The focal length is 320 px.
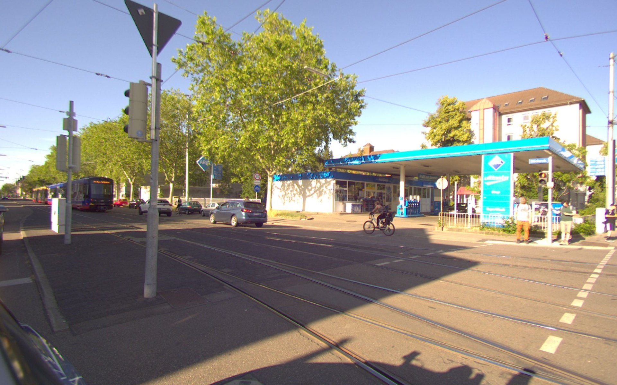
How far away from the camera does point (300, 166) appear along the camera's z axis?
2646 inches

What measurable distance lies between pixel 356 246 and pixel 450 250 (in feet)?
9.76

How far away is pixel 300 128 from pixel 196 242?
1305 centimetres

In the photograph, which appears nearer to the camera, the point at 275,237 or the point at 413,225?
the point at 275,237

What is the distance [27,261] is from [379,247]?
31.0ft

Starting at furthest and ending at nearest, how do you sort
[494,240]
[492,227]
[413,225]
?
[413,225], [492,227], [494,240]

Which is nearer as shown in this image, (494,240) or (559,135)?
(494,240)

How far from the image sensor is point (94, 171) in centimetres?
7336

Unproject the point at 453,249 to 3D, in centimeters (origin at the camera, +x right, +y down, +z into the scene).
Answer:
(482, 182, 1033)

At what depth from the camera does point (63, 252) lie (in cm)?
867

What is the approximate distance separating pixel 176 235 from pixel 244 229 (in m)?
3.71

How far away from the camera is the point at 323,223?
73.4 ft

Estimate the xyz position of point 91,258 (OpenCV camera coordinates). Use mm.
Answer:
(-5162, 1588, 7788)

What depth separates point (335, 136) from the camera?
27599 mm

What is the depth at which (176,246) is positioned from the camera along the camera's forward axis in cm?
1011

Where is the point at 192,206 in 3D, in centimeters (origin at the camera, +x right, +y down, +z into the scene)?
(-1209, 156, 3493)

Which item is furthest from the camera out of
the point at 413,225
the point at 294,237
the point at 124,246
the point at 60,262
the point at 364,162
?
the point at 364,162

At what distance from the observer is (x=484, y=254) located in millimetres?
9107

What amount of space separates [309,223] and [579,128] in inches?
2025

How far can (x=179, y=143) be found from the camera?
46987 millimetres

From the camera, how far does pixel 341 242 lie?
11485mm

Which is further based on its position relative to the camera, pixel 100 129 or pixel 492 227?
pixel 100 129

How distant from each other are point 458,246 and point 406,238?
282 centimetres
